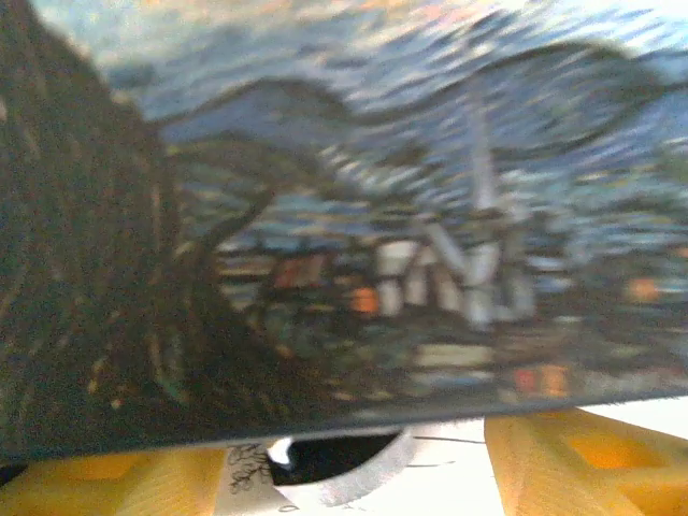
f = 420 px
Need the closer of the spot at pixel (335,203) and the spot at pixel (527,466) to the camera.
spot at pixel (335,203)
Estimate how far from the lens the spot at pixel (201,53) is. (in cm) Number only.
4.4
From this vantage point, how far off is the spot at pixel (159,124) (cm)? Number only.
4.2
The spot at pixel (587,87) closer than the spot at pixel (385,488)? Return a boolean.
true
